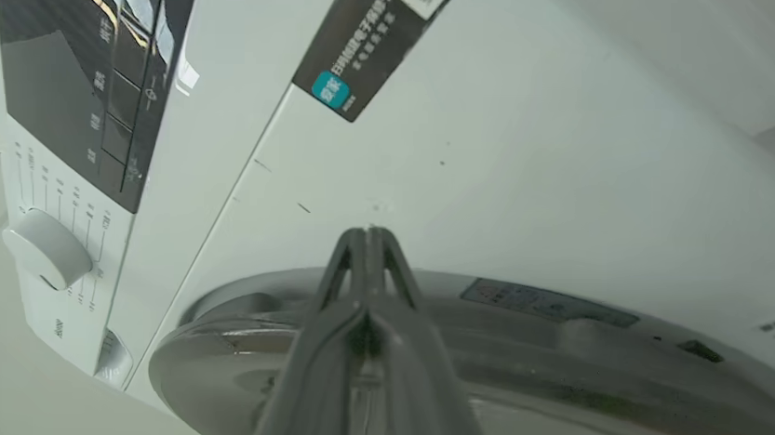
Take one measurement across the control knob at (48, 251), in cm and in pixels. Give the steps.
Real size: about 5.2 cm
Opposite edges: (21, 219), (74, 282)
Size in pixels = sqrt((74 - 21)^2 + (282 - 219)^2) = 82 px
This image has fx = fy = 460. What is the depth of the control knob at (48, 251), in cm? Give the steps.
Depth = focal length * real size / size in pixels = 460 * 5.2 / 82 = 29.2 cm
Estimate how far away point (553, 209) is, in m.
0.173
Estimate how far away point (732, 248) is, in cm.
16.6
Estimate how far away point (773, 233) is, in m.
0.159
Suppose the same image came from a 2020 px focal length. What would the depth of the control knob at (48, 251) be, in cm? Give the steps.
Depth = focal length * real size / size in pixels = 2020 * 5.2 / 82 = 128.1 cm
